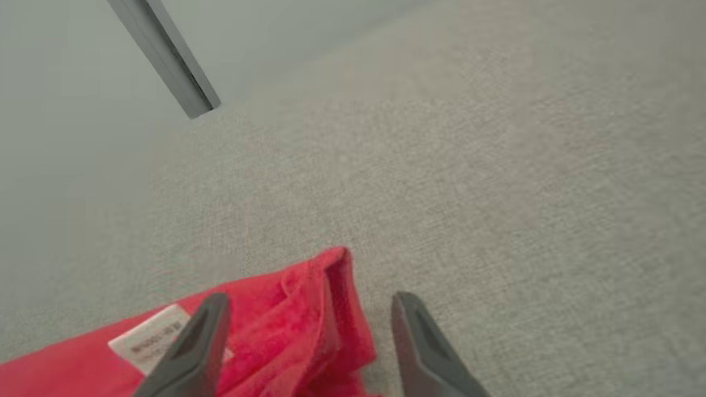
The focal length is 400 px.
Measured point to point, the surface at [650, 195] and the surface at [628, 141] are 1.3 inches apart.
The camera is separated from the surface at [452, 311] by 5.8 inches.
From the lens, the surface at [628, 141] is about 7.3 inches away.
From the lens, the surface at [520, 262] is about 6.1 inches away.
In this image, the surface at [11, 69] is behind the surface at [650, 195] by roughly 16.8 inches.
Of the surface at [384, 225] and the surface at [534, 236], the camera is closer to the surface at [534, 236].
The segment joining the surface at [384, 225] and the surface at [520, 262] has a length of 2.3 inches.
